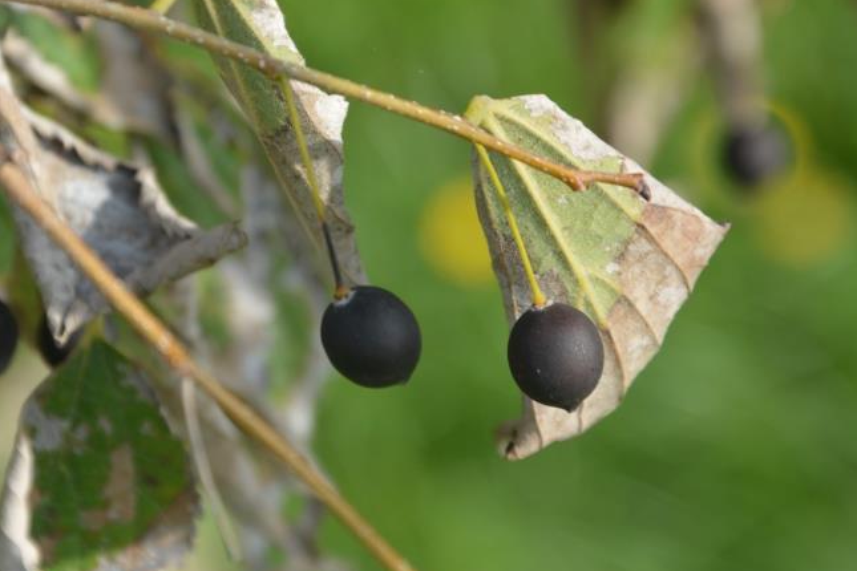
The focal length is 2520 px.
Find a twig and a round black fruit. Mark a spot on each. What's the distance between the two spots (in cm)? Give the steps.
Twig: pixel (234, 53), depth ≈ 22.7 cm
Round black fruit: pixel (556, 355), depth ≈ 23.8 cm
Offset across the image ≈ 4.1 cm
Depth offset = 23.8 − 22.7 = 1.1 cm
Straight-line distance = √(offset across the image² + depth offset²) = √(4.1² + 1.1²) = 4.2 cm
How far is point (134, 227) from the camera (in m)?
0.264
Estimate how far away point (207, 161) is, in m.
0.295
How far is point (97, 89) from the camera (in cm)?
28.8
